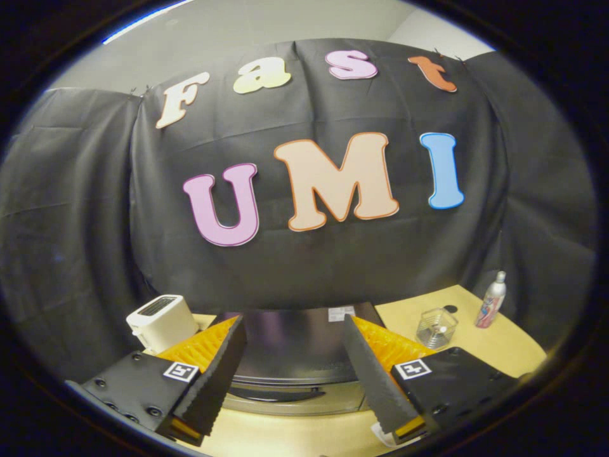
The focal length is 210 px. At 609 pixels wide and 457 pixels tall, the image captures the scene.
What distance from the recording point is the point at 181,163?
0.657m

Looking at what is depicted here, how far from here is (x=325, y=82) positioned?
56.9cm

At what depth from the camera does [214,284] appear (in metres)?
0.714

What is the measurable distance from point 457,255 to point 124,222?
4.476ft

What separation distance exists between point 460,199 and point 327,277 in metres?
0.587

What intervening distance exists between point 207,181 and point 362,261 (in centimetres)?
61.1

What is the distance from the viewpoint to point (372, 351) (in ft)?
0.278

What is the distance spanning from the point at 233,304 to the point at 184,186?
54.8 cm

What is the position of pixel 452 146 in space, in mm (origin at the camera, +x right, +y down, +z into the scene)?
(538, -349, 556)

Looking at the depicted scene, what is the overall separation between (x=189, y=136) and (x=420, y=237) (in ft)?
3.103

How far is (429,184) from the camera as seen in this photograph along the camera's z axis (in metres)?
0.592

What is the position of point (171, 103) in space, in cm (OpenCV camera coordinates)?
(-59.8, -66.6, 62.9)

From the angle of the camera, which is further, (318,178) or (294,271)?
(294,271)

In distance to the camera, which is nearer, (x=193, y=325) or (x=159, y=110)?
(x=193, y=325)

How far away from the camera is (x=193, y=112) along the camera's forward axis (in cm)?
62.8

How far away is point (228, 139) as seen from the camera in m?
0.627

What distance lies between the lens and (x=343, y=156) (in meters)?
0.592

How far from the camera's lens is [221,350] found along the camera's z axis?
0.085 metres

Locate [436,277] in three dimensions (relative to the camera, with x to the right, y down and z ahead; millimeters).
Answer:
(498, 203, 652)

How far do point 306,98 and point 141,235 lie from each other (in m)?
0.904
